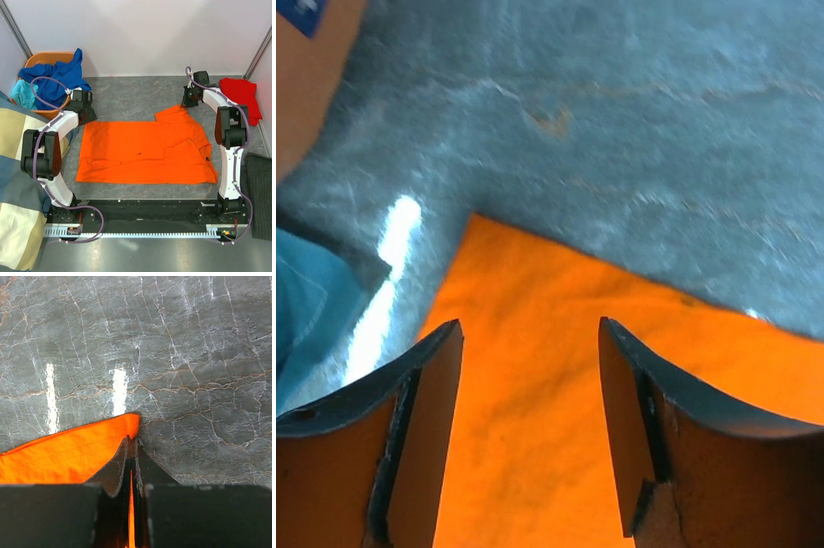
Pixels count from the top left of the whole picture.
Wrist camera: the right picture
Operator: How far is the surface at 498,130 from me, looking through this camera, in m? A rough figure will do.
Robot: Roughly 0.19 meters from the viewpoint.
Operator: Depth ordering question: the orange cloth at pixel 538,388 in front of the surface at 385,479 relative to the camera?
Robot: nope
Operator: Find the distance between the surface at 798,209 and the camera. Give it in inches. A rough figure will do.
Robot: Roughly 8 inches.
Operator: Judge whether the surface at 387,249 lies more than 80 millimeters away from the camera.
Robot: yep
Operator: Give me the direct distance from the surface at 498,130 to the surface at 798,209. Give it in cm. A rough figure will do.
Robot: That's roughly 14 centimeters.
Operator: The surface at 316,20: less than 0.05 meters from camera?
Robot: nope
